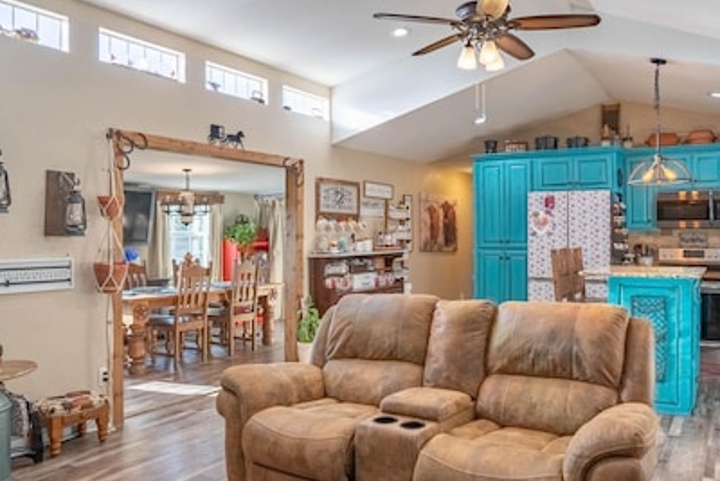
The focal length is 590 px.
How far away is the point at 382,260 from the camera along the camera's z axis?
24.7ft

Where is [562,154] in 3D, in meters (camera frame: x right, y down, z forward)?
(2.57, -1.10, 7.20)

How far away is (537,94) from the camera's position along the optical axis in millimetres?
6703

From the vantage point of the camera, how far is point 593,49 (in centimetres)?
516

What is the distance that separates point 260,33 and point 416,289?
4.25m

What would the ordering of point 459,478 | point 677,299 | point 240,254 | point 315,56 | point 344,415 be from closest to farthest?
1. point 459,478
2. point 344,415
3. point 677,299
4. point 315,56
5. point 240,254

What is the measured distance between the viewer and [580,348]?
265 cm

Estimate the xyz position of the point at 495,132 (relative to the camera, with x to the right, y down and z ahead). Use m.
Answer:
(1.89, -1.49, 7.97)

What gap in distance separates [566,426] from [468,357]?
60cm

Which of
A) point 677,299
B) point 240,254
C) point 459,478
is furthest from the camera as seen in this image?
point 240,254

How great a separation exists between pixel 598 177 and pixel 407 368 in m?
4.78

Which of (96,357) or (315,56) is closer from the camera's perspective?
(96,357)

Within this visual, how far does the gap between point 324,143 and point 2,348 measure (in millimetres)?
3539

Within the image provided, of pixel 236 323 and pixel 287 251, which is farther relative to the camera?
pixel 236 323

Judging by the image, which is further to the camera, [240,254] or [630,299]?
[240,254]

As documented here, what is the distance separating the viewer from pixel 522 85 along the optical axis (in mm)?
6324

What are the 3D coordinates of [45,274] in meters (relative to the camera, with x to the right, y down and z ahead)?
(-2.01, 0.22, 4.18)

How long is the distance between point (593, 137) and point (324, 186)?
3.79 metres

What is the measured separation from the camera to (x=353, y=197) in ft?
22.8

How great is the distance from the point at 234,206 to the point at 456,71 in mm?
6343

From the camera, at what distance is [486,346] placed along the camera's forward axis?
3.00m

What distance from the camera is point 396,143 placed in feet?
23.5

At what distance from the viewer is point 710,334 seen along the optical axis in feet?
19.4
